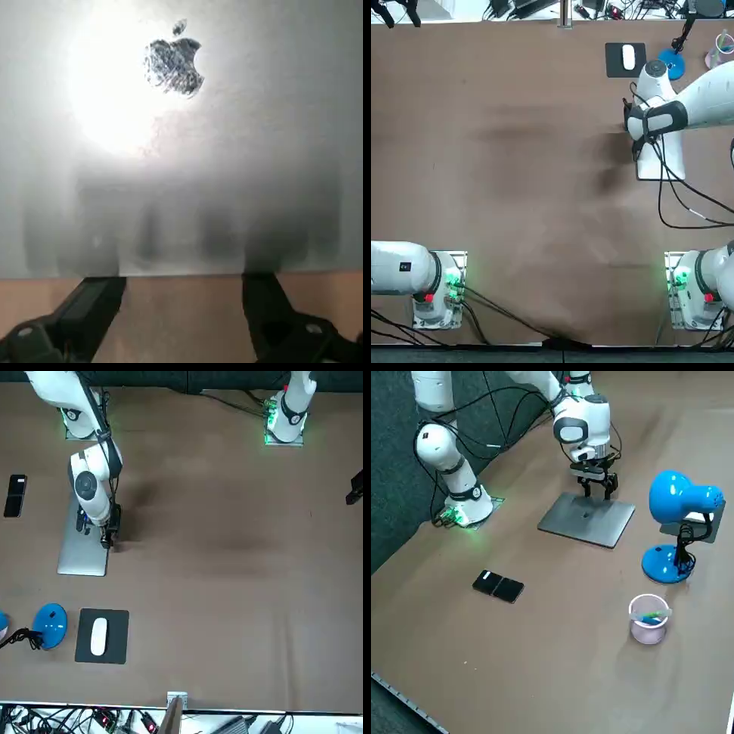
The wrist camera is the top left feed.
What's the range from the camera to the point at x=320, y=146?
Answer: ~4.8 inches
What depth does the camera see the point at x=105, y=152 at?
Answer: ~5.2 inches
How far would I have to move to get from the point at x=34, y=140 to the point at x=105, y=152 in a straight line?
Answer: ~1.3 inches
